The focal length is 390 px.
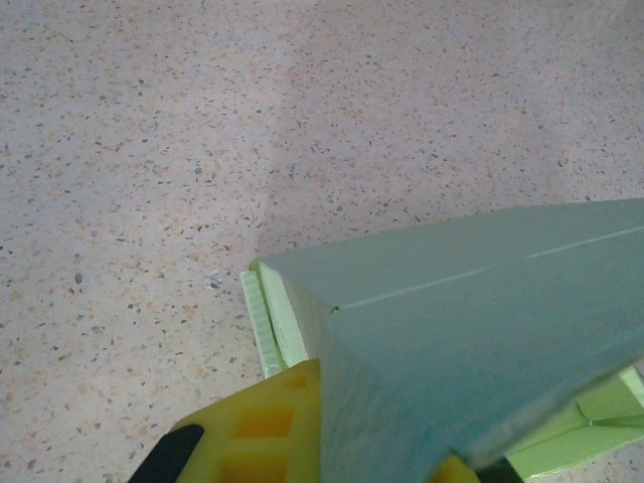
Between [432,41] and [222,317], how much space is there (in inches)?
11.46

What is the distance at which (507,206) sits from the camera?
0.832 feet

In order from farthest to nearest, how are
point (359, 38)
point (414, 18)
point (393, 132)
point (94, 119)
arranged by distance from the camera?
point (414, 18) → point (359, 38) → point (393, 132) → point (94, 119)

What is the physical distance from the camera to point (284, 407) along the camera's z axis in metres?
0.071

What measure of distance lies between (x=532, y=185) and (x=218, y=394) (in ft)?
0.781

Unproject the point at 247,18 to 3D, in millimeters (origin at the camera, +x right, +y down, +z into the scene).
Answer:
(-60, -177, 309)

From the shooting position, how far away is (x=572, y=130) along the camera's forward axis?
30.6cm

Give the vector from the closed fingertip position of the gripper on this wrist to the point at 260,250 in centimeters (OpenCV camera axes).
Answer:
(-3.4, -2.9, 11.8)

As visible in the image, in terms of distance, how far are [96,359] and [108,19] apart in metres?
0.248

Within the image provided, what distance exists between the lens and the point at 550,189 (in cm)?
26.9

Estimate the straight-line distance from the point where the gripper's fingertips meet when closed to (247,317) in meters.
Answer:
0.106

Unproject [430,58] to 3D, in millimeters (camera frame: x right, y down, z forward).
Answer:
(89, -150, 321)

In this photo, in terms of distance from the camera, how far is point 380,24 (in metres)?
0.335

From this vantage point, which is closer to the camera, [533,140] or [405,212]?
[405,212]

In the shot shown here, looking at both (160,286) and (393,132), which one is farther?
(393,132)

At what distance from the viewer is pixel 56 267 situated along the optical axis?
18.9 cm

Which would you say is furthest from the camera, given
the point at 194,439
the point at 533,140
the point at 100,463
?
the point at 533,140

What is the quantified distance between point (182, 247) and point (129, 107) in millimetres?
109

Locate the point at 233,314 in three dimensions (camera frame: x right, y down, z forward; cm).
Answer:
(-4.3, 3.6, 19.1)

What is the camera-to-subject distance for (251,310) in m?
0.177

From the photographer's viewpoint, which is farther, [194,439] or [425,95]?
[425,95]

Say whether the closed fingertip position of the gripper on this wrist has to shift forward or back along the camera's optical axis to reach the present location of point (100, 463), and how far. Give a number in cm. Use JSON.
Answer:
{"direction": "forward", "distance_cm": 6.0}

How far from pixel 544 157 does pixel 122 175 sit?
28.4 cm

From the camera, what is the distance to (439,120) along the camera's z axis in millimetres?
286

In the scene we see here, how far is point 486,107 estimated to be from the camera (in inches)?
11.89

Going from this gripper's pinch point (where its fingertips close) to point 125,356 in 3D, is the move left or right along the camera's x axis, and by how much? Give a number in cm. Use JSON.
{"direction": "left", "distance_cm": 8.9}
